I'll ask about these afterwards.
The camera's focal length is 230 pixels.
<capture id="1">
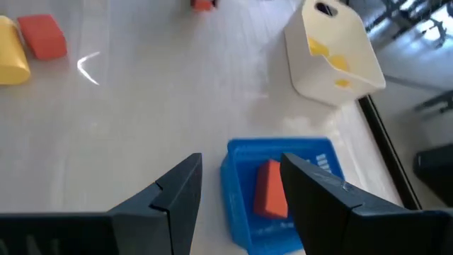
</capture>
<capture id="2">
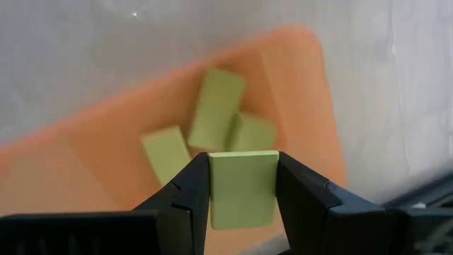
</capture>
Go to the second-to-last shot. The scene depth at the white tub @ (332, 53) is 48.2 centimetres.
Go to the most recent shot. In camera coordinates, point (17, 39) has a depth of 15.2 centimetres.
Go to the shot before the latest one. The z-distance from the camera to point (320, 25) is 47.2 centimetres.
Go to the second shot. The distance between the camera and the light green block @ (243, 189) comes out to 10.0 centimetres.
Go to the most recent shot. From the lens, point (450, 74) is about 23.1 centimetres away.
